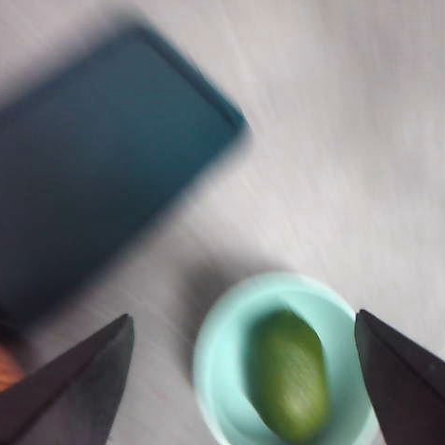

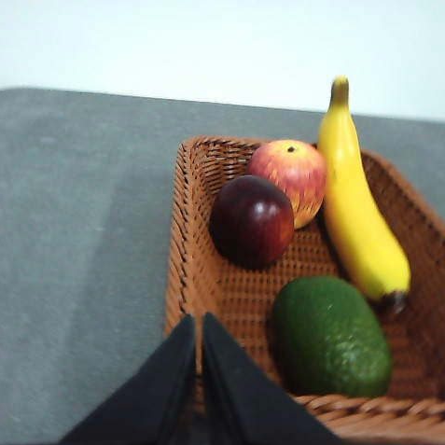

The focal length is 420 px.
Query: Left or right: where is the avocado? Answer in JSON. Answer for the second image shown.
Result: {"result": "right"}
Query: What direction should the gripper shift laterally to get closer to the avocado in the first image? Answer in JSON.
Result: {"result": "right"}
